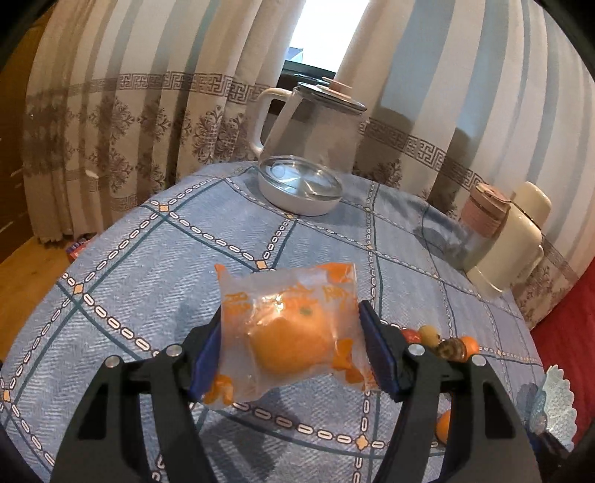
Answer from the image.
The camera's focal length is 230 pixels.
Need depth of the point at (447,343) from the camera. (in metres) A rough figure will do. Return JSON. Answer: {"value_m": 0.19}
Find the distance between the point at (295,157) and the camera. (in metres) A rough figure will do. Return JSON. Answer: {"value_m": 0.36}
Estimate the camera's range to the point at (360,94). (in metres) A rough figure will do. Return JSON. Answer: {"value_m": 0.40}
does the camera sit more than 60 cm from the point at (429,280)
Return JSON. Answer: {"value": false}
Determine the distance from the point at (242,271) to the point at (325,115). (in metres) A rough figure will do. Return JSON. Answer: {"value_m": 0.23}
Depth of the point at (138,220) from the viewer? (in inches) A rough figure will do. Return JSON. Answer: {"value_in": 8}
